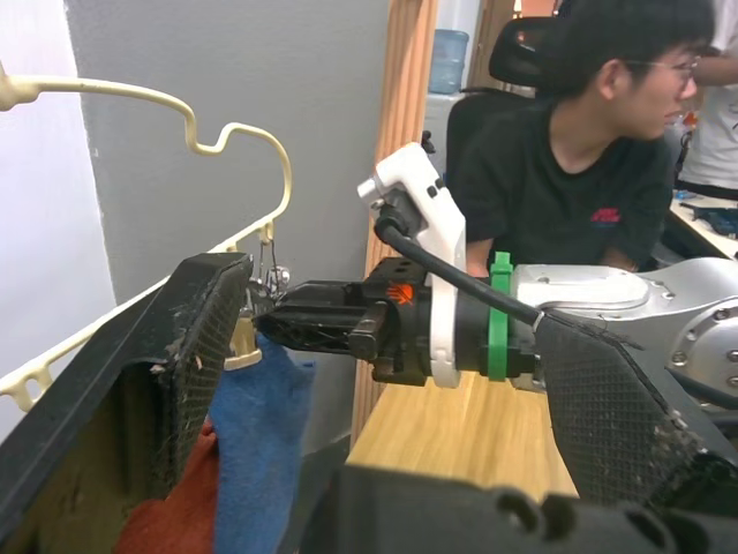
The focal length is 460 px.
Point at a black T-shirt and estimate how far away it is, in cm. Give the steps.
Pixel: (544, 214)
Edges: (462, 160), (661, 225)
Span in the image = √((661 - 462)² + (225 - 160)²) = 209 px
Real span ≈ 42.1 cm
Depth = focal length · real span / span in the image = 460 · 42.1 / 209 = 92.7 cm
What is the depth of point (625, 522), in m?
0.051
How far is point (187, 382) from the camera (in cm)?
6.6
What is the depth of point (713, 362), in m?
0.196
